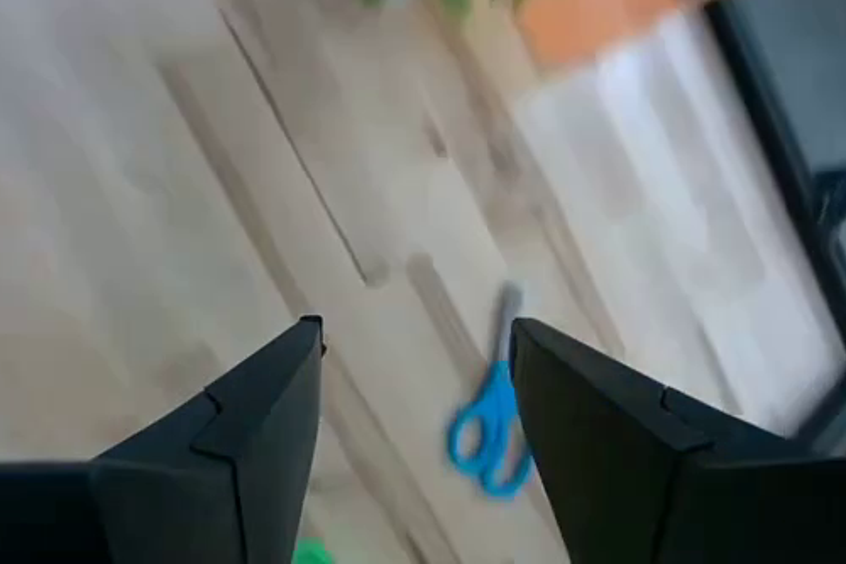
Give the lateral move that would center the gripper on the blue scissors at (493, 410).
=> Estimate: 5.7 cm to the right.
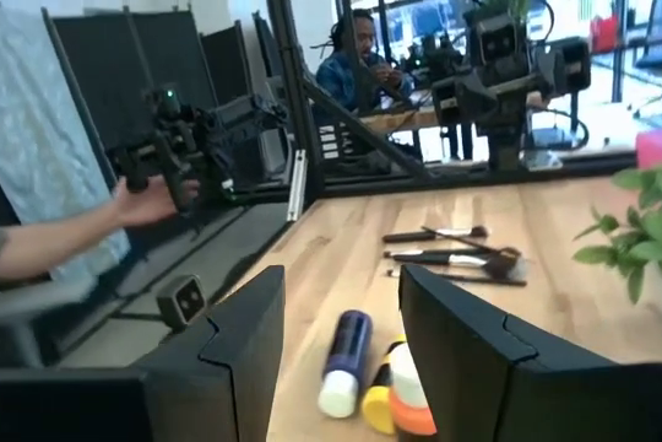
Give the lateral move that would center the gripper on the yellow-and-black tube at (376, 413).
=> Estimate: 3.5 cm to the right.
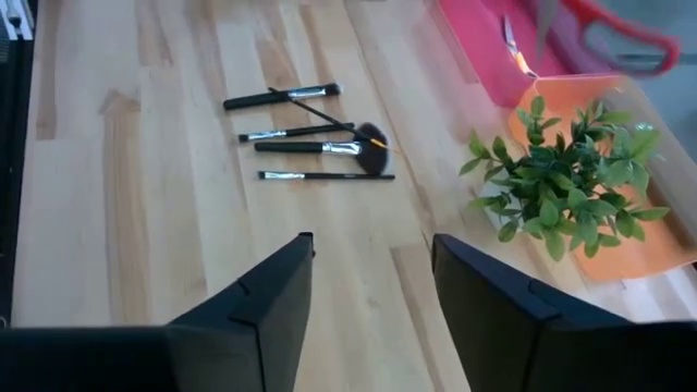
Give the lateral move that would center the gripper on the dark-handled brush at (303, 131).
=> Estimate: 6.0 cm to the left.
